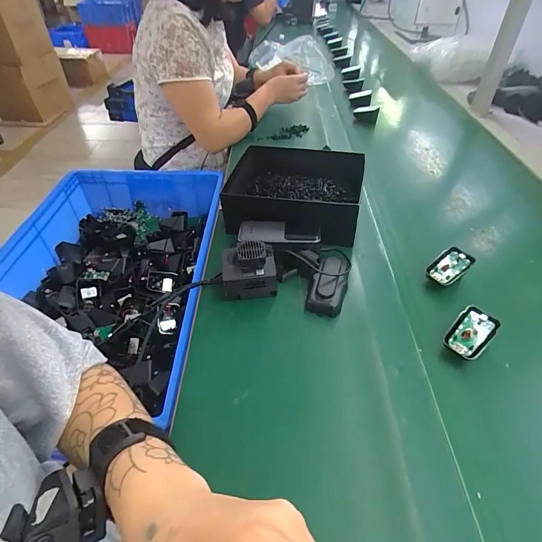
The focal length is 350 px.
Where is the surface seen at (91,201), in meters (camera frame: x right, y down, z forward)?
(-0.463, -0.179, 0.906)

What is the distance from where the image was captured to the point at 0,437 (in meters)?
0.22

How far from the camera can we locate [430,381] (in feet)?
1.39

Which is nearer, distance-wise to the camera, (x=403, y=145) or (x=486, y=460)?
(x=486, y=460)

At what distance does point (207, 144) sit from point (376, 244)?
1.908 feet

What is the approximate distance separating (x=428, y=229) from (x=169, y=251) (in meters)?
0.84

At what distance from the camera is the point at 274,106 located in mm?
960

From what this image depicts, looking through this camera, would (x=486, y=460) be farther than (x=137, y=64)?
No

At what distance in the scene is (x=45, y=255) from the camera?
0.78 meters

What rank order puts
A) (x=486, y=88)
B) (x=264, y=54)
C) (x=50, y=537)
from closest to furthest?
(x=50, y=537)
(x=486, y=88)
(x=264, y=54)

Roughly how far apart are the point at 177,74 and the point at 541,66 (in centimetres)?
113.8

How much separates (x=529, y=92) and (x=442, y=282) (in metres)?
1.03

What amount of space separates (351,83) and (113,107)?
1070 millimetres

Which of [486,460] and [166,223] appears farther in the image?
[166,223]

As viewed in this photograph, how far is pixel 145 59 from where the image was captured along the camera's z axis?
2.717 ft

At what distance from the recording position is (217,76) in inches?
36.55

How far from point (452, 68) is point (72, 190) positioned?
137.4cm

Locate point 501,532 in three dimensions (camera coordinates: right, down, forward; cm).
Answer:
(21.0, 23.9, 32.1)

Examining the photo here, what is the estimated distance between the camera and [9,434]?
0.762 ft

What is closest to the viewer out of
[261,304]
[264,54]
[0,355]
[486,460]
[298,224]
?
[0,355]

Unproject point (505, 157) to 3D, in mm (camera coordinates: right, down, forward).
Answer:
(757, -366, 1134)

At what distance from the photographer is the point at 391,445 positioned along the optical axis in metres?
0.37

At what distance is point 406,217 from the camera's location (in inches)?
44.32
